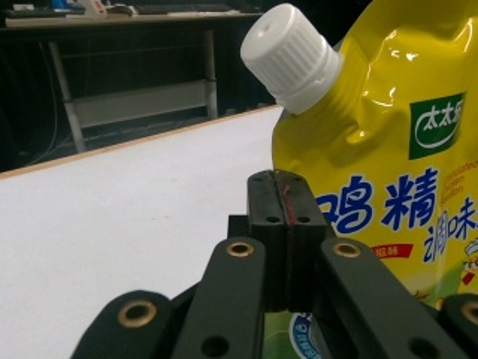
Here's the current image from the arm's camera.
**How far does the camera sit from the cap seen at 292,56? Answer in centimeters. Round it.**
approximately 9 cm

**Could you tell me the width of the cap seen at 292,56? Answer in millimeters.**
approximately 21 mm

